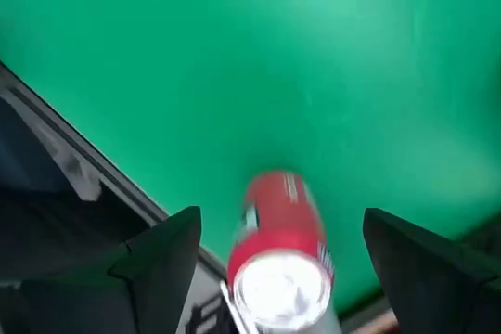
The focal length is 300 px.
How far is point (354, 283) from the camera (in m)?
0.298
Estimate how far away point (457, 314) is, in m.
0.064
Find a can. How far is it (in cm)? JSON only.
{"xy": [280, 264], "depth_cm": 15.9}
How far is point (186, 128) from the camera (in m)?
0.250
